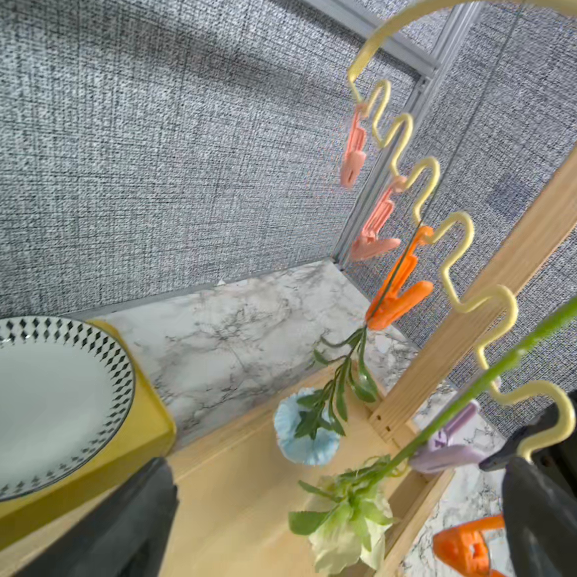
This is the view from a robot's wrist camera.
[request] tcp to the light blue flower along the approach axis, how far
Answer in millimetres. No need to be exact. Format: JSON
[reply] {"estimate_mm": 145}
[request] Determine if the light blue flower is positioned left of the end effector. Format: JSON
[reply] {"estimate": true}
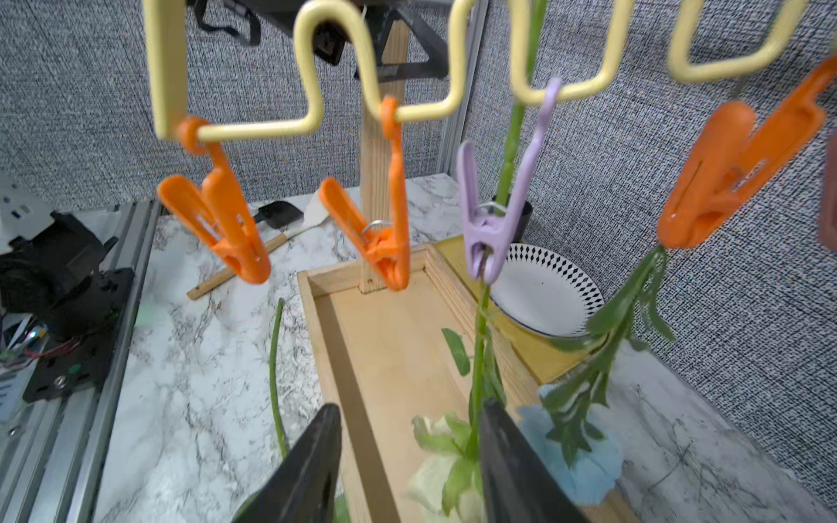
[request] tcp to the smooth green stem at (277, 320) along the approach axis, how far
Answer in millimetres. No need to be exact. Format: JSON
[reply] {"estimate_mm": 295}
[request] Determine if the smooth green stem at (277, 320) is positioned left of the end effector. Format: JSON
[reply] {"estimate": true}
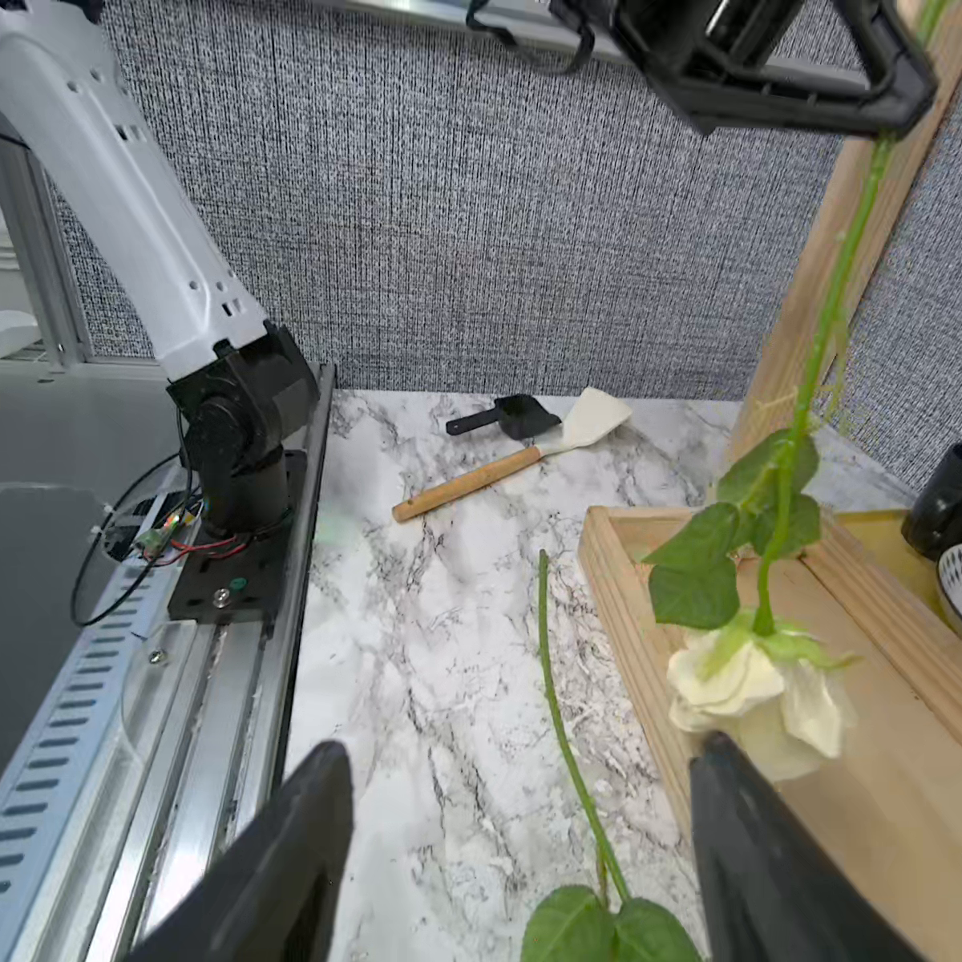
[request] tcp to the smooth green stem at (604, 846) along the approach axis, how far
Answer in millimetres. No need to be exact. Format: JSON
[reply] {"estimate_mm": 115}
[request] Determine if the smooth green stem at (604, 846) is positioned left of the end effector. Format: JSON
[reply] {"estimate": false}
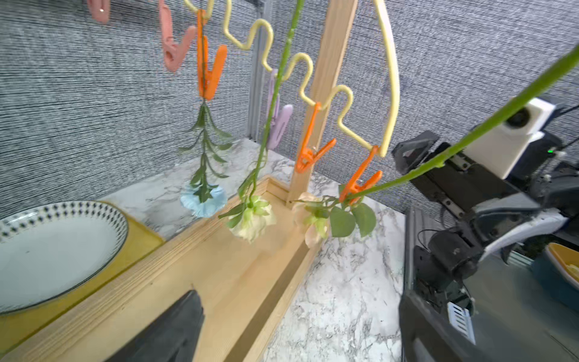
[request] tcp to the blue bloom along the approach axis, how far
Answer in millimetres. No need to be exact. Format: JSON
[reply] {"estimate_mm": 230}
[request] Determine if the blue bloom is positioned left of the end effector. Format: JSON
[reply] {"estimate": true}
